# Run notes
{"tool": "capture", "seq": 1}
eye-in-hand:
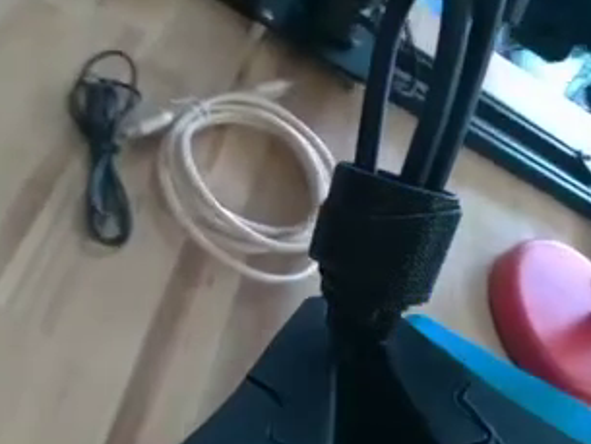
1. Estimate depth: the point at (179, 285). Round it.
About 0.41 metres.
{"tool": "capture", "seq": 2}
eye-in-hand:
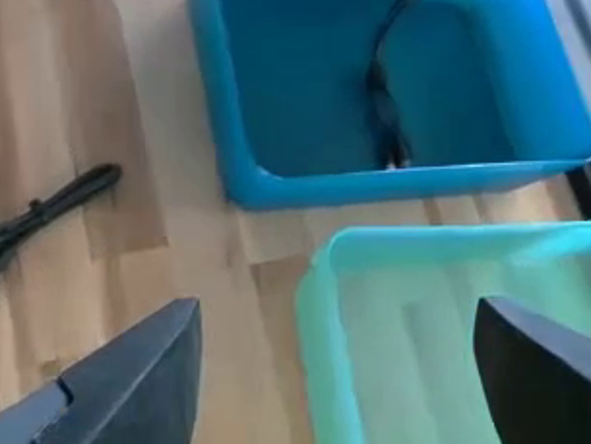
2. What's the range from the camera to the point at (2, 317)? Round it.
It's about 0.32 metres away.
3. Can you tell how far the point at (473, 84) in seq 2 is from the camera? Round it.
The depth is 0.50 metres.
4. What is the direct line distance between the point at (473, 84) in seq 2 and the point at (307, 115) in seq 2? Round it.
I get 0.15 metres.
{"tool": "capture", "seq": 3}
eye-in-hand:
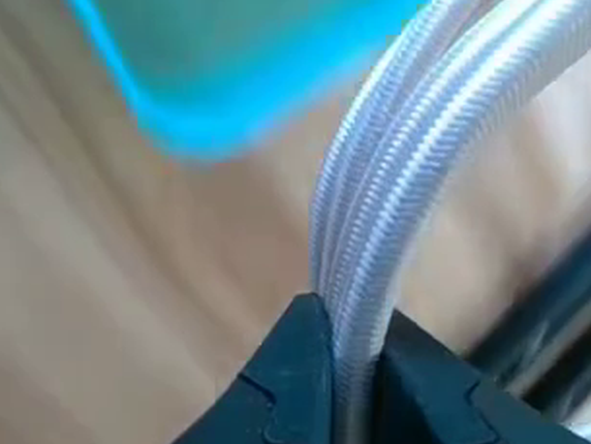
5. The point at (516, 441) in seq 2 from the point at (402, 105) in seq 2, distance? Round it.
Looks like 0.39 metres.
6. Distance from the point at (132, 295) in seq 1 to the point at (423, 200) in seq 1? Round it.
~0.33 metres
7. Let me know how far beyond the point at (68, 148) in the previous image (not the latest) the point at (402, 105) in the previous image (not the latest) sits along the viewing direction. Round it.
About 0.10 metres further away.
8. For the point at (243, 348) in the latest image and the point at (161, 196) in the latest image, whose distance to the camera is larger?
The point at (243, 348) in the latest image, by depth.
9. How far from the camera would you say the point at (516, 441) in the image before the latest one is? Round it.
Close to 0.09 metres.
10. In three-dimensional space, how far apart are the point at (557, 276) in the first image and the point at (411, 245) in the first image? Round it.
approx 0.52 metres
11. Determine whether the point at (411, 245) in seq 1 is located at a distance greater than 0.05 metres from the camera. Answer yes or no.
Yes
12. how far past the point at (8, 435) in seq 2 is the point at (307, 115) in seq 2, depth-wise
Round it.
I'd say 0.37 metres.
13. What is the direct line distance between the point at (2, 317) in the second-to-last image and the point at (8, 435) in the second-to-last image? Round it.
It comes to 0.29 metres.
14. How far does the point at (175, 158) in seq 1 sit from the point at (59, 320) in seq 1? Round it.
Best guess: 0.14 metres.
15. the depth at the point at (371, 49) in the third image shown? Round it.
Its depth is about 0.25 metres.
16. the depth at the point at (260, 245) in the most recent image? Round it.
The depth is 0.26 metres.
